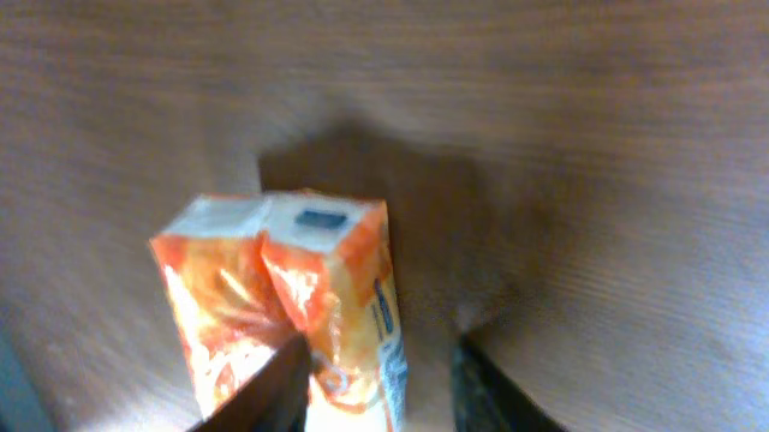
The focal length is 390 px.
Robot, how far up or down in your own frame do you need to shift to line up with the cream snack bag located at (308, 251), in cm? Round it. Up 4 cm.
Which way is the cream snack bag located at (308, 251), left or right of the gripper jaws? Left.
